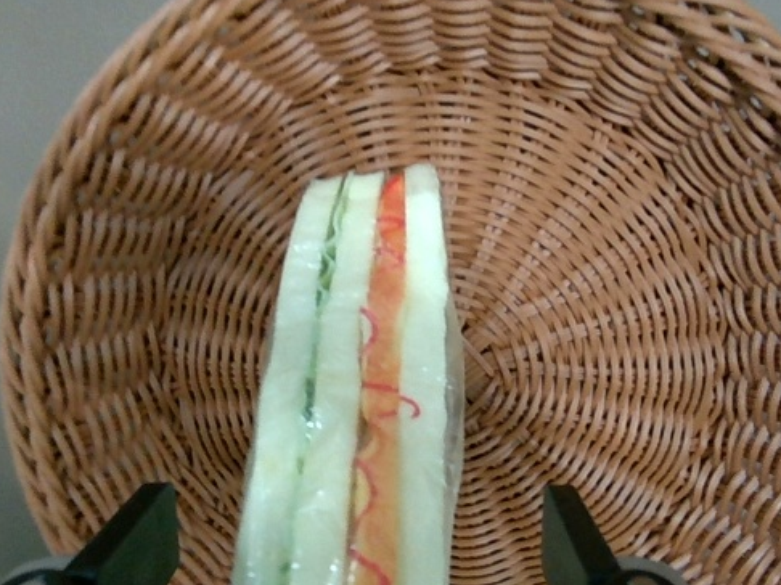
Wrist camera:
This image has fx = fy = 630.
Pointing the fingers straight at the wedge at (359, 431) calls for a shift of 0.1 cm left and 1.9 cm up.
